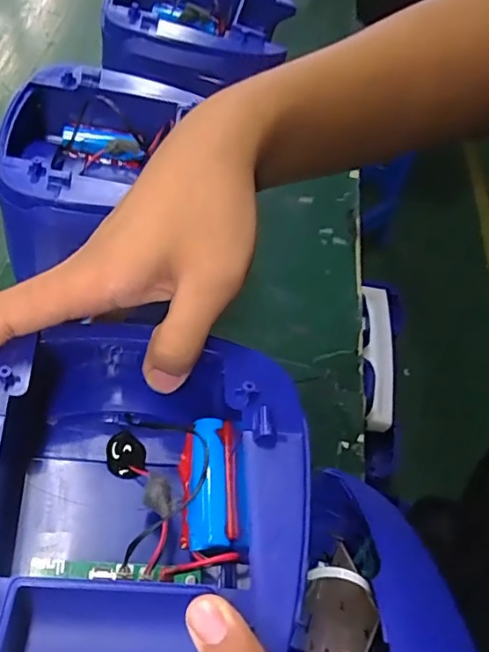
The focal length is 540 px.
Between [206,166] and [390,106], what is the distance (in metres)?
0.143

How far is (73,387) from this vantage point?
0.286m

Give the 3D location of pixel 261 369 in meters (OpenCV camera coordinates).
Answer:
(0.006, 0.022, 0.265)

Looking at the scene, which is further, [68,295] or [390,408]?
[390,408]

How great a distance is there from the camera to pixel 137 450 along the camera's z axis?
280mm

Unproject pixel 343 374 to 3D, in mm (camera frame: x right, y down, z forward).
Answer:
(95, 53, 573)

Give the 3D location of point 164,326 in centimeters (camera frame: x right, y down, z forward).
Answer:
(-3.7, 0.1, 24.3)

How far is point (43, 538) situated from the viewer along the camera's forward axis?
243mm

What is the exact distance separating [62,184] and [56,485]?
0.197 metres

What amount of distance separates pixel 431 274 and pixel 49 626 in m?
1.627

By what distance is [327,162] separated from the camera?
13.24 inches

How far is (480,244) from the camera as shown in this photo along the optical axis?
1720 millimetres

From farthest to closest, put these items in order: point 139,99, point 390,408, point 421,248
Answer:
point 421,248 > point 390,408 > point 139,99

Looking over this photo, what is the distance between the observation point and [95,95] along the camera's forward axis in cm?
43.4

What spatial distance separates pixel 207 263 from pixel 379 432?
94.9 cm

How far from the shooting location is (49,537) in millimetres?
243

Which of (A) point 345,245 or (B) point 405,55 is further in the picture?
(A) point 345,245

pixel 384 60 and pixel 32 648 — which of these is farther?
pixel 384 60

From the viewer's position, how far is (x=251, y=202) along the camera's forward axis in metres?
0.249

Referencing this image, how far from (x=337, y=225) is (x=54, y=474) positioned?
528 millimetres

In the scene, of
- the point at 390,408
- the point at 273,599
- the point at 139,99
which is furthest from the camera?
the point at 390,408

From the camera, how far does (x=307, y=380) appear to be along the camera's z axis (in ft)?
1.821

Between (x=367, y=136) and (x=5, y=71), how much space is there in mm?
781
